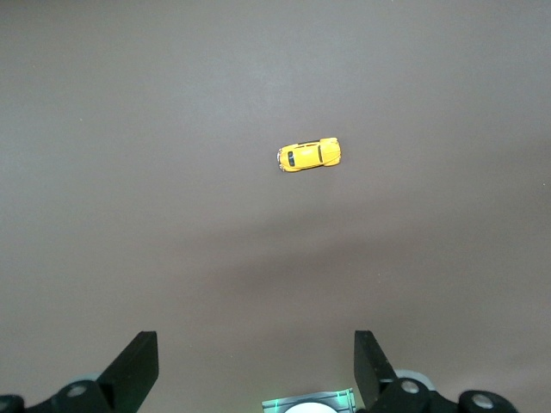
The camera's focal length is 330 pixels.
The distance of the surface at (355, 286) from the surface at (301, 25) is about 479 millimetres.
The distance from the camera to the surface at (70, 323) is 671 millimetres.
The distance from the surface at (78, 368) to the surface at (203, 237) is 400 millimetres.
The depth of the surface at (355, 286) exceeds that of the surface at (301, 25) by 95 millimetres.
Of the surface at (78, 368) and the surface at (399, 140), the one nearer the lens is the surface at (399, 140).
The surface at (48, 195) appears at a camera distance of 617 millimetres.
